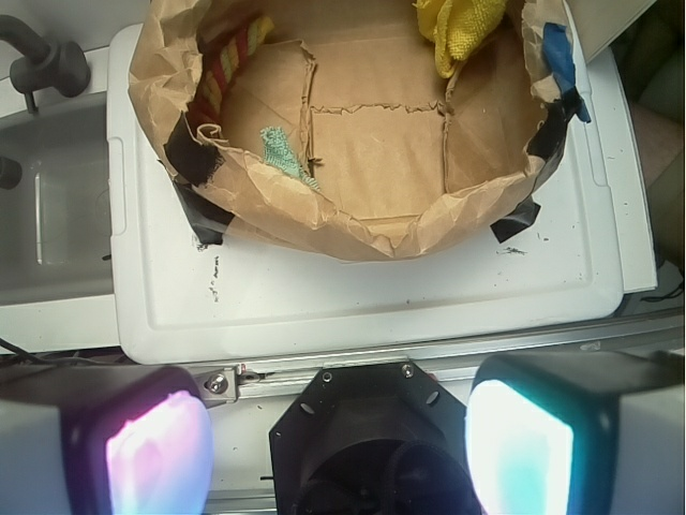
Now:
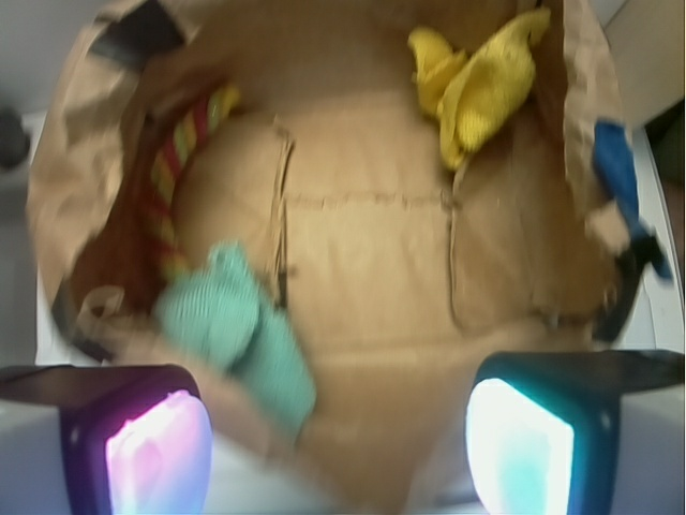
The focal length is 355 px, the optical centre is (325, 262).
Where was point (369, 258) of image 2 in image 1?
[379, 154]
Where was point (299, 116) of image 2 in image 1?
[320, 43]
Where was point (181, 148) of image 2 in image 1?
[227, 68]
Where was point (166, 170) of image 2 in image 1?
[215, 86]
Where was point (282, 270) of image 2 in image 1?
[310, 162]
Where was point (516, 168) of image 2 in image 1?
[499, 83]
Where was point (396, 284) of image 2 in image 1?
[400, 175]
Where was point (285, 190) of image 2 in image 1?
[311, 102]
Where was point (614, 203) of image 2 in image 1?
[552, 74]
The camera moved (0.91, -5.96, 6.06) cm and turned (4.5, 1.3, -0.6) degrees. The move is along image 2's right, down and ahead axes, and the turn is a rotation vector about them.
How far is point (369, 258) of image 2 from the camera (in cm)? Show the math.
In image 1: (379, 154)
Lens distortion: small
Without the rotation = (379, 154) rotated by (-4.5, -1.3, 0.6) degrees = (371, 185)
Disparity in y = 185 - 258 = -73 px
Pixels from centre = 185 - 262 = -77 px
Depth = (focal length * move down - pixels from centre * move ahead) / disparity = (355 * (-5.96) - (-77) * 6.06) / (-73) = (-2115.8 - (-466.62)) / (-73) = -1649.18 / (-73) = 22.6 cm
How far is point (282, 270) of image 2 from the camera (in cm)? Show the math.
In image 1: (310, 162)
Lens distortion: small
Without the rotation = (310, 162) rotated by (-4.5, -1.3, 0.6) degrees = (303, 191)
Disparity in y = 191 - 270 = -79 px
Pixels from centre = 191 - 262 = -71 px
Depth = (focal length * move down - pixels from centre * move ahead) / disparity = (355 * (-5.96) - (-71) * 6.06) / (-79) = (-2115.8 - (-430.26)) / (-79) = -1685.54 / (-79) = 21.3 cm
